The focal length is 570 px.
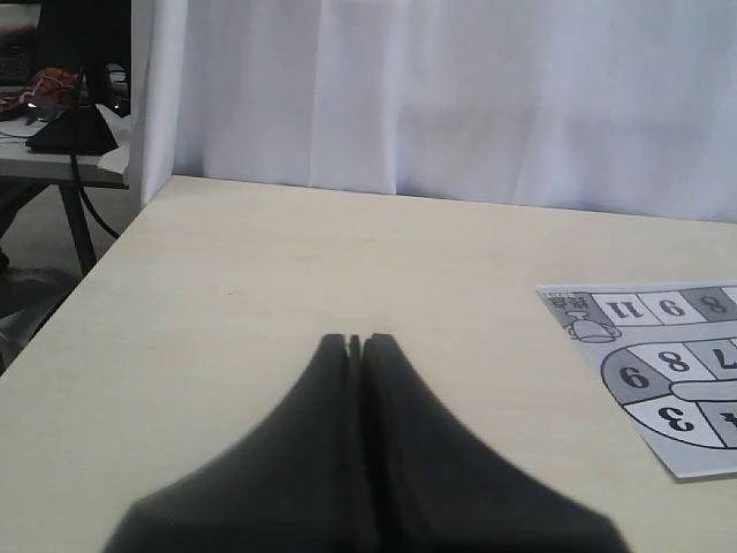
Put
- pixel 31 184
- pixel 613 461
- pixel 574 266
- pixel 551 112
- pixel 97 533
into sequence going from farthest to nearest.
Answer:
pixel 31 184
pixel 551 112
pixel 574 266
pixel 613 461
pixel 97 533

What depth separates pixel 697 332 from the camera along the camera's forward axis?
471 millimetres

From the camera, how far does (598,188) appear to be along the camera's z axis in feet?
2.266

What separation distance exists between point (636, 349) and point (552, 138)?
296 mm

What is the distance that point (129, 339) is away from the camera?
0.434 m

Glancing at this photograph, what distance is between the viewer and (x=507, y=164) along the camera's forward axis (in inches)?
26.73

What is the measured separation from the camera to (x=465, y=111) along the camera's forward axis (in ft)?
2.134

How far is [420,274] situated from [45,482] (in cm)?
33.4

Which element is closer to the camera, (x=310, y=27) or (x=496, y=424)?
(x=496, y=424)

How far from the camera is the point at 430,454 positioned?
0.240 feet

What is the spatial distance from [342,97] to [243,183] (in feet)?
0.543

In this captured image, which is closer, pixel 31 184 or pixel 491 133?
pixel 491 133

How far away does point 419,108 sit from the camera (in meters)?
0.654

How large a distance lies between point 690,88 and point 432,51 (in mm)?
282

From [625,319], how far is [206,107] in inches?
19.78

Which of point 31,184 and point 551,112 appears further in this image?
point 31,184

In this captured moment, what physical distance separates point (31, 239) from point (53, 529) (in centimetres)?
163.2

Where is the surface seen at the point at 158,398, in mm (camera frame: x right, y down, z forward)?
(-140, 99, 384)

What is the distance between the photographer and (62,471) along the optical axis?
332 millimetres

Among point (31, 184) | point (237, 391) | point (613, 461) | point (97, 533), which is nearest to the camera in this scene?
point (97, 533)

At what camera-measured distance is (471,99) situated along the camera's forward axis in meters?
0.642

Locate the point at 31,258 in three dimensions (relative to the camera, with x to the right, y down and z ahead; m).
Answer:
(-0.946, 0.022, 1.618)

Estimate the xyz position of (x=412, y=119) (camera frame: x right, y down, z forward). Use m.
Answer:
(0.054, -0.153, 0.660)
